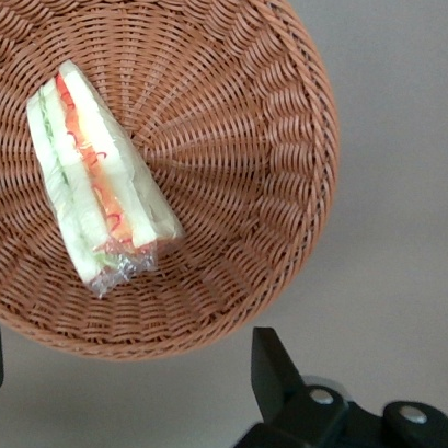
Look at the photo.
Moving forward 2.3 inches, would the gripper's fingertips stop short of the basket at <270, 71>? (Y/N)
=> Y
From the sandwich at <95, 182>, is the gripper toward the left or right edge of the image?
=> right
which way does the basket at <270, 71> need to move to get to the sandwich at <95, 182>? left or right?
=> left
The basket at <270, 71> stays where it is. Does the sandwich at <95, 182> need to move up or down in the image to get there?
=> up
